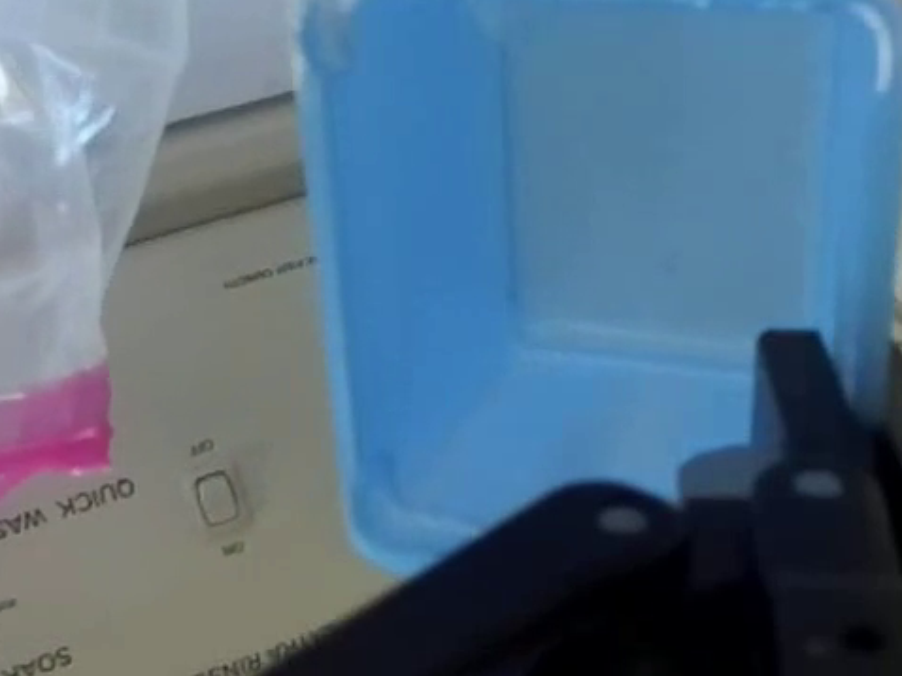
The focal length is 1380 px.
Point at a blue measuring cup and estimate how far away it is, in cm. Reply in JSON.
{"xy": [582, 178], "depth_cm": 19.9}
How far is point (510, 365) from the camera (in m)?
0.212
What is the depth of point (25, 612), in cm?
41.1
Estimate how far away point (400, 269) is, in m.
0.187
